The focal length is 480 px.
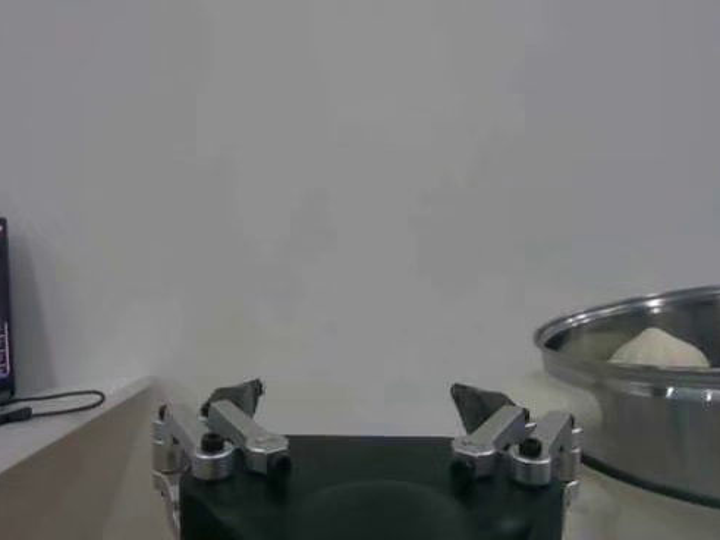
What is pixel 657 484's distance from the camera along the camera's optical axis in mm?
286

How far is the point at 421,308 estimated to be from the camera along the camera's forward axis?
66.3 centimetres

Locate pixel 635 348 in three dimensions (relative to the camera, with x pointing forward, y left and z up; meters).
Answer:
(0.450, -0.252, -0.072)

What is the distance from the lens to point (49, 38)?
68.8cm

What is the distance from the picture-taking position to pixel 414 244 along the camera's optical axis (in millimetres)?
663

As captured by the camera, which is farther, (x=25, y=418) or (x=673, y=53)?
(x=673, y=53)

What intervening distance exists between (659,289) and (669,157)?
171 millimetres

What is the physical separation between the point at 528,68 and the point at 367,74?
8.49 inches

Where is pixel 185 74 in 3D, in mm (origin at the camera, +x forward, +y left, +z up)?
(679, 251, 280)

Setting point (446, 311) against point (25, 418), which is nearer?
point (25, 418)

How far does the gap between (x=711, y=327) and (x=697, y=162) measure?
0.907 feet

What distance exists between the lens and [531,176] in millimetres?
653

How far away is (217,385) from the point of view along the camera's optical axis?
67.7 centimetres

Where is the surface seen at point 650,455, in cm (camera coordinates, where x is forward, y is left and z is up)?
(28.6, -16.9, -10.8)

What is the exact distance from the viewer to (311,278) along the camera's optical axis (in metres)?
0.670

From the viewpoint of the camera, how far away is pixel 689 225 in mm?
634

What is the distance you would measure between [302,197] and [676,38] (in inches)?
20.79

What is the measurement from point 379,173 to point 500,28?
0.830ft

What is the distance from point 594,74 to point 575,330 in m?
0.379

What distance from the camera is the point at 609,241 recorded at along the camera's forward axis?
2.117 ft
